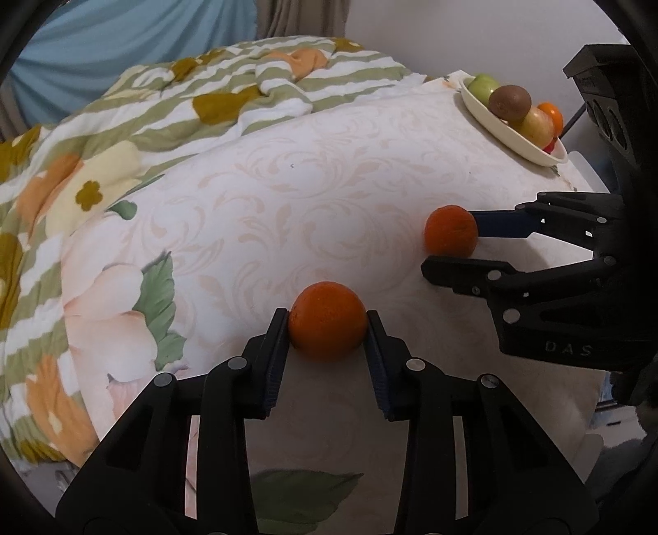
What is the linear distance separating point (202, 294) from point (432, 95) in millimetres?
354

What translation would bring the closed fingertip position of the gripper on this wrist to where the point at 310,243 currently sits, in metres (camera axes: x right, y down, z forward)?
(-0.010, -0.040, 0.020)

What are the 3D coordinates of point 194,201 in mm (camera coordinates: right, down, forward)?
(-92, -35, 157)

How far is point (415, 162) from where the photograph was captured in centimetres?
19.7

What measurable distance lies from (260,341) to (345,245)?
80 mm

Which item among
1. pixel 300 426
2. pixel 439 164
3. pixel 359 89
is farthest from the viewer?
pixel 359 89

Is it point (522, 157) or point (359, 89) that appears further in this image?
point (359, 89)

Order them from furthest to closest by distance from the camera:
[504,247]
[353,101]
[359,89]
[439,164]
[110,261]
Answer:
1. [359,89]
2. [353,101]
3. [439,164]
4. [504,247]
5. [110,261]

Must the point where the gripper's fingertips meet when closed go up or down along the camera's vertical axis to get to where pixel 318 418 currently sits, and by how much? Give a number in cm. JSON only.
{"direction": "down", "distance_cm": 4.6}

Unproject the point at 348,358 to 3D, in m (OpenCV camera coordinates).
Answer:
(0.011, 0.054, 0.121)

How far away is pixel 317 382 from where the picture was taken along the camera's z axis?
0.372 ft

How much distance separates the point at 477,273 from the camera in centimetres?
10.9

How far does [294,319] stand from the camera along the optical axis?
100 mm

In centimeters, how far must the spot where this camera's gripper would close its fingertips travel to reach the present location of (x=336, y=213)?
6.8

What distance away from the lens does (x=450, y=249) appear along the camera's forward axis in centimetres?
13.5

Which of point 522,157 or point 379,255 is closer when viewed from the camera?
point 379,255

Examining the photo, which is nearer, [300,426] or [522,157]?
[300,426]

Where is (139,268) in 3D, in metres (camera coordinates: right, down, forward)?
(-0.119, 0.011, 0.129)

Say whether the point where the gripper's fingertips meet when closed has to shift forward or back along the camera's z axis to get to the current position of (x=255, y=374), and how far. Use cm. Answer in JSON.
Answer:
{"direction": "back", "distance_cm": 5.6}

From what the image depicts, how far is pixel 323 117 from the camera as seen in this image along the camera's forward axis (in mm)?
216

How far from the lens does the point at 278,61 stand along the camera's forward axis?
56.4 centimetres

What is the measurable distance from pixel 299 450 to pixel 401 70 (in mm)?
989

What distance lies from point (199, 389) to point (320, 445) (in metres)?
0.07

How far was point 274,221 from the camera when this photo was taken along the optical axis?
155 mm

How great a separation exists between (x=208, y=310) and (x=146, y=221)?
85 millimetres

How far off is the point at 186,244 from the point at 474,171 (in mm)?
248

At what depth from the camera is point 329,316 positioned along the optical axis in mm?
97
